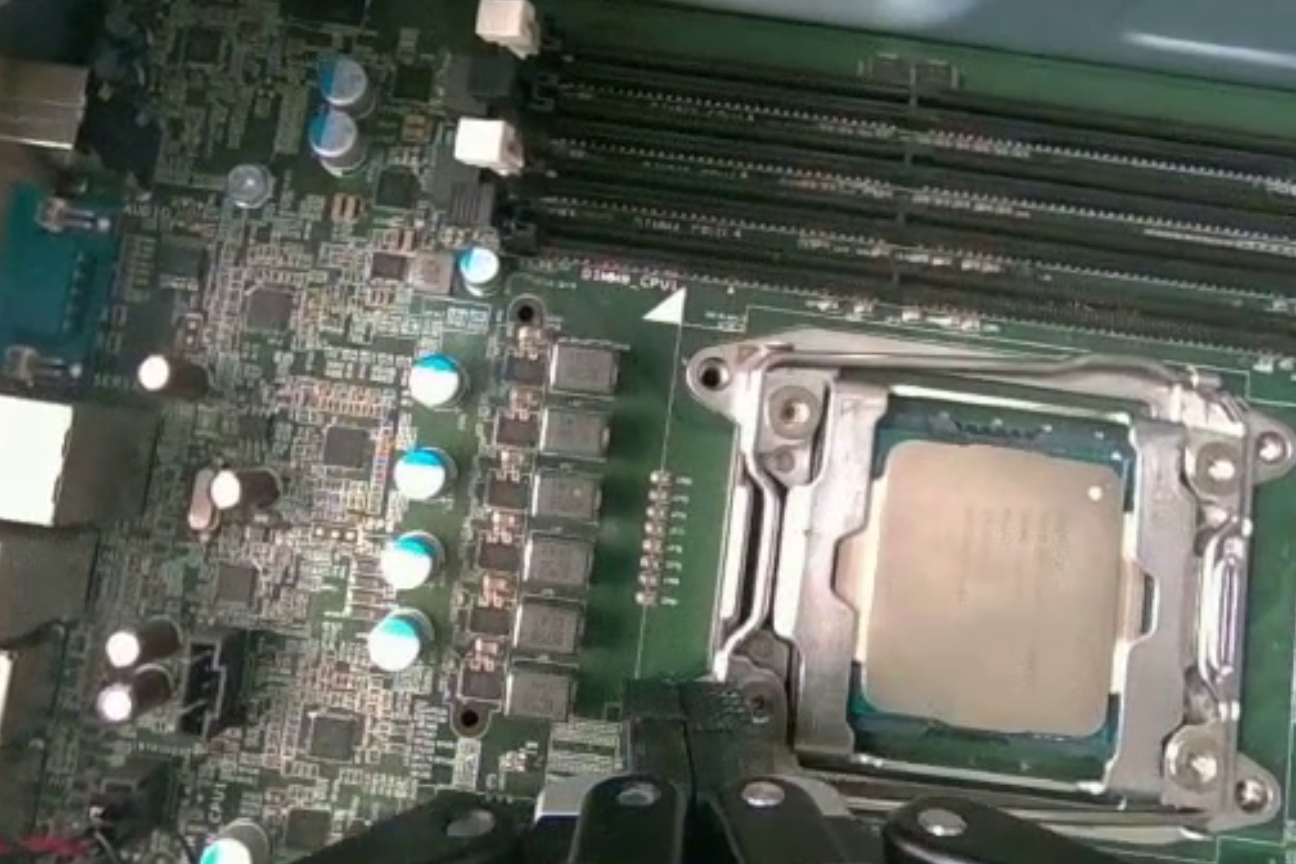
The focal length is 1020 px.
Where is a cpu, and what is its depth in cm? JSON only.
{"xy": [993, 579], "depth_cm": 16.0}
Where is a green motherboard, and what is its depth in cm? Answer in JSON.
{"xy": [286, 351], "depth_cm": 17.2}
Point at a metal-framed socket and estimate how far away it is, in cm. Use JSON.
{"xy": [788, 554], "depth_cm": 16.3}
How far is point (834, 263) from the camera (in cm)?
17.2
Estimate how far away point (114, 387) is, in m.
0.168
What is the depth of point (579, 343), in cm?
16.7
